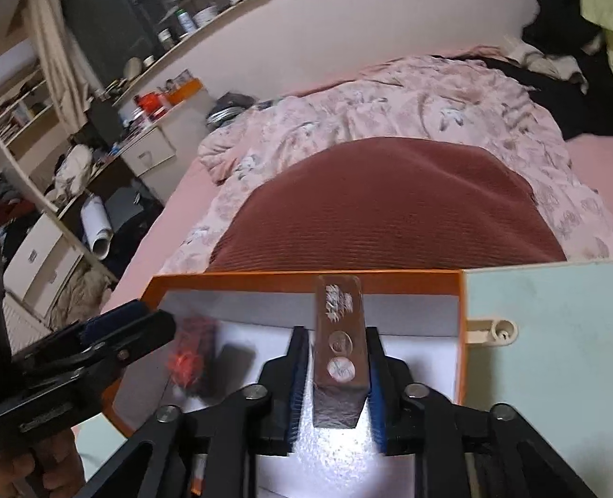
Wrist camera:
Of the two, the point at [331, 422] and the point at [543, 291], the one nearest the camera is the point at [331, 422].
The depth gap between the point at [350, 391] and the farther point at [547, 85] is 0.470 m.
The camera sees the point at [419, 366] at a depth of 0.155 m.
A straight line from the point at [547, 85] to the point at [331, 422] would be 1.034 m long.
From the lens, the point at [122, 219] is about 1.468 m away.
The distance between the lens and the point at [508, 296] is 0.159 m.
